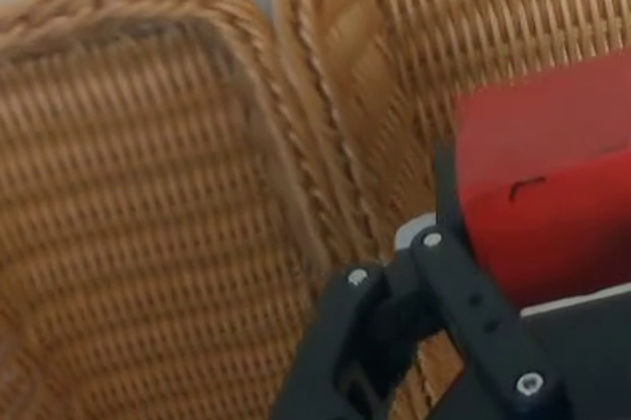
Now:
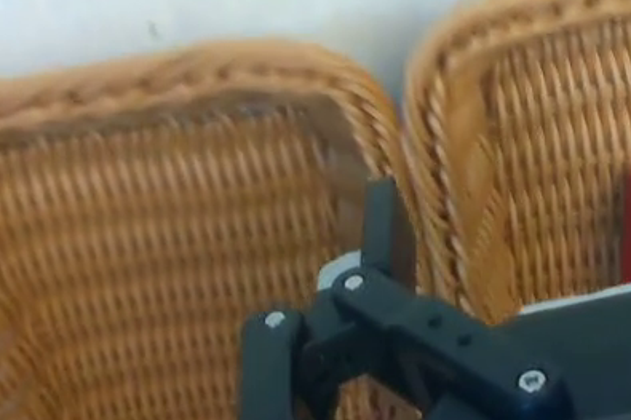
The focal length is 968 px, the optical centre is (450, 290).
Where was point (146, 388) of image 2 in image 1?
[98, 298]
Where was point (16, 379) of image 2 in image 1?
out of view
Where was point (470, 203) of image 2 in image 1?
[363, 108]
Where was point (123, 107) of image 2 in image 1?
[9, 43]
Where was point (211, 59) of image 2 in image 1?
out of view
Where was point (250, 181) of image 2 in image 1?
[161, 96]
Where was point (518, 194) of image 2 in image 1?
[423, 91]
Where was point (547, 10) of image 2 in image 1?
out of view
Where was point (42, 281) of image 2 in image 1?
out of view
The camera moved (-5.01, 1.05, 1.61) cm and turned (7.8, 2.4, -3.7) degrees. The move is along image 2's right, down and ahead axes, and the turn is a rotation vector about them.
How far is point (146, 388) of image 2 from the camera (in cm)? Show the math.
In image 1: (98, 298)
Lens distortion: small
With the camera's turn undone = (98, 298) rotated by (-7.8, -2.4, 3.7) degrees = (44, 407)
Shift in x = 44 - 146 = -102 px
Pixels from centre = 44 - 450 = -406 px
Depth = (focal length × move right - pixels from centre × move ahead) / shift = (968 × (-5.01) - (-406) × 1.61) / (-102) = (-4849.68 - (-653.66)) / (-102) = -4196.02 / (-102) = 41.1 cm
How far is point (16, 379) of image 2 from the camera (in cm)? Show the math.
In image 1: out of view, so can't triangulate
Estimated depth ≈ 39.5 cm
